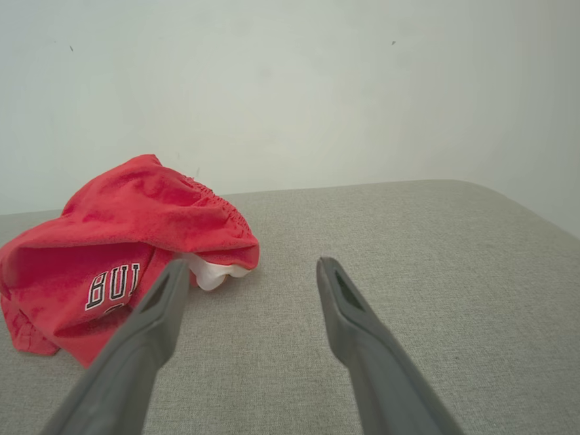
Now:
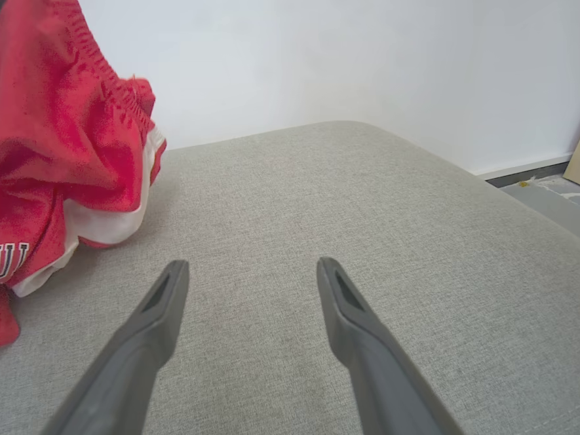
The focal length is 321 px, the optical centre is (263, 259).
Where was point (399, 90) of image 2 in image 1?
[521, 154]
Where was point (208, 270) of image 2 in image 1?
[320, 325]
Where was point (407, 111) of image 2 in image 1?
[527, 177]
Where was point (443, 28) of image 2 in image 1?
[579, 95]
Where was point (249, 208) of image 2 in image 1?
[363, 264]
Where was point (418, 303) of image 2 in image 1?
[563, 410]
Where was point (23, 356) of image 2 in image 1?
hidden
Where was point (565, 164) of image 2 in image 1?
out of view
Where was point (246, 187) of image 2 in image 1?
[359, 241]
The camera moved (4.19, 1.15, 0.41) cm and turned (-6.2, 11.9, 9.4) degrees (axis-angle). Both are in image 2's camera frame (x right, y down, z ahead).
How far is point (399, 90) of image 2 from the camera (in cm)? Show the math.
Same point in image 1: (521, 154)
Lens distortion: too large to triangulate
Depth by eye ≈ 69.8 cm
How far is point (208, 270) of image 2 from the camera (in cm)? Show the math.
Same point in image 1: (320, 325)
Lens distortion: small
With the camera's turn undone = (320, 325) rotated by (6.2, -11.9, -9.4) degrees = (259, 284)
Parallax in x = 259 - 208 = 51 px
Pixels from centre = 259 - 263 = -4 px
Depth = (focal length · move right - pixels from centre · move ahead) / parallax = (321 · 4.19 - (-4) · 0.41) / 51 = (1344.99 - (-1.64)) / 51 = 1346.63 / 51 = 26.4 cm
